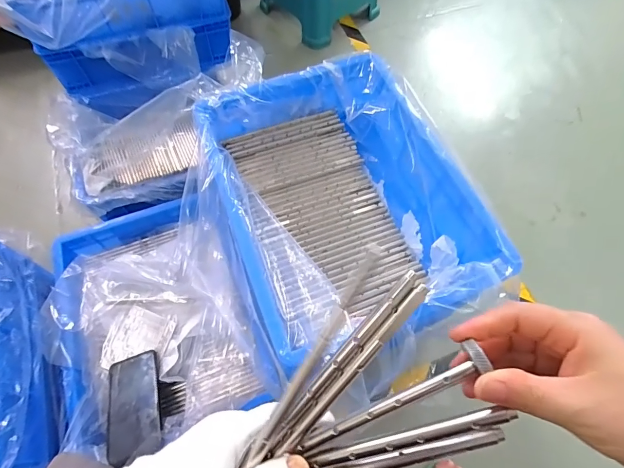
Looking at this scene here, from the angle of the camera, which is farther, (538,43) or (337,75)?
(538,43)

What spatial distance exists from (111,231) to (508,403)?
0.72 meters

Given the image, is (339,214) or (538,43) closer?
(339,214)

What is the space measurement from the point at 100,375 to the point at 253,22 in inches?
43.65

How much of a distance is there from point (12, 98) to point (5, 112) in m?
0.06

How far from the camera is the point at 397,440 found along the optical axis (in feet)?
0.71

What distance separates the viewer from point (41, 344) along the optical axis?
0.57 metres

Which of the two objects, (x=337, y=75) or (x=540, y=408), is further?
(x=337, y=75)

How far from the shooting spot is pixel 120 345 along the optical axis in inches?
24.71

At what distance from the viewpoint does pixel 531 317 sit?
8.25 inches

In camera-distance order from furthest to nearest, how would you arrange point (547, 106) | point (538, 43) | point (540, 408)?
1. point (538, 43)
2. point (547, 106)
3. point (540, 408)

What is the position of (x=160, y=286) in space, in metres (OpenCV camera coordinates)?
(-0.264, 0.091, 0.640)

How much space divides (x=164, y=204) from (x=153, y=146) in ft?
0.38

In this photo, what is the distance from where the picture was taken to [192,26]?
2.612ft

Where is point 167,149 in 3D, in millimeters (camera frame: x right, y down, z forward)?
(-283, -166, 715)

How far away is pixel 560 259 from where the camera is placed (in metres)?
0.81

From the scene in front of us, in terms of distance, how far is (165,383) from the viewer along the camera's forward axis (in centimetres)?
60.5

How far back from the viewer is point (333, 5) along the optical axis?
1.06 m

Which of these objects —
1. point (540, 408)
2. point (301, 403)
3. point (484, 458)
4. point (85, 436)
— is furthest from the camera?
point (484, 458)

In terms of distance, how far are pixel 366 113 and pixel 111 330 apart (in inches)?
22.21

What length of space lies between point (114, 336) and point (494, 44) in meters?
1.31

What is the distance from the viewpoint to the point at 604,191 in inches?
36.81

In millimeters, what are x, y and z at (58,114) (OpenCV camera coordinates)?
(-497, -235, 717)
